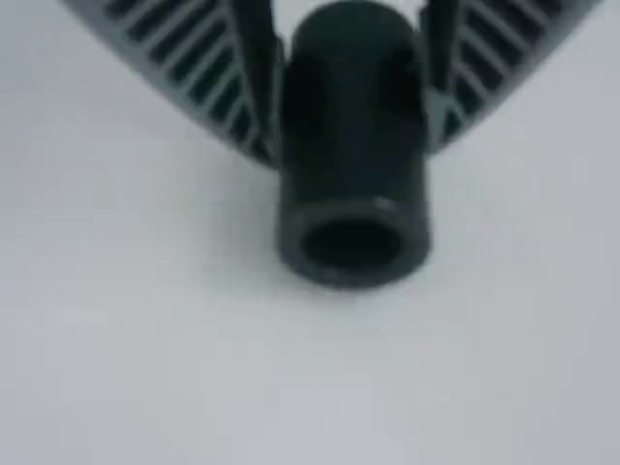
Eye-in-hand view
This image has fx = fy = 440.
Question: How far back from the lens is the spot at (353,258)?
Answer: Approx. 0.135 meters.

